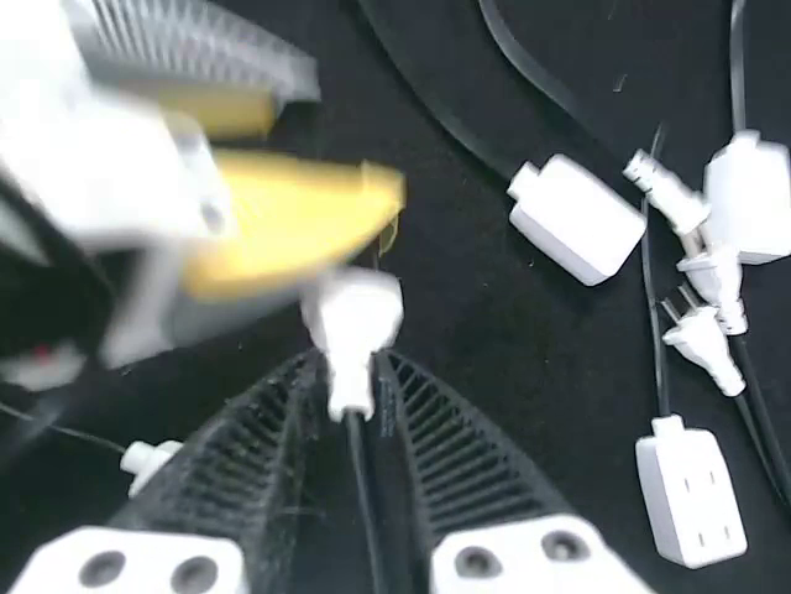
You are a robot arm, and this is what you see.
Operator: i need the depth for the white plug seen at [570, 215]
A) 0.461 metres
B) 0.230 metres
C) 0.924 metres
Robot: B
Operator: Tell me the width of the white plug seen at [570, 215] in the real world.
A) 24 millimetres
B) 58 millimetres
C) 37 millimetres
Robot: C
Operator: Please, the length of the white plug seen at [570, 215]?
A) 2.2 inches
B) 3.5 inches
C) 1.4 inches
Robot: A
